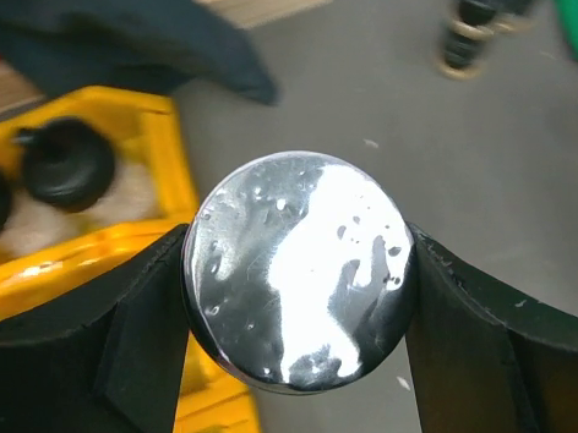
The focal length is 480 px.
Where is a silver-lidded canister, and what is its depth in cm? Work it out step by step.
Position in the image: (299, 258)
Endpoints: (299, 152), (299, 394)
Apparent size = 394 − 152 = 242 px
Physical size ≈ 5.8 cm
Distance from the camera = focal length × physical size / apparent size = 480 × 5.8 / 242 = 11.5 cm
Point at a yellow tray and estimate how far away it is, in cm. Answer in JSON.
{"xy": [168, 160], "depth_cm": 37.9}
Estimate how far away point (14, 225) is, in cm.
33.0
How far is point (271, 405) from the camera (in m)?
0.35
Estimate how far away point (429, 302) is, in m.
0.11
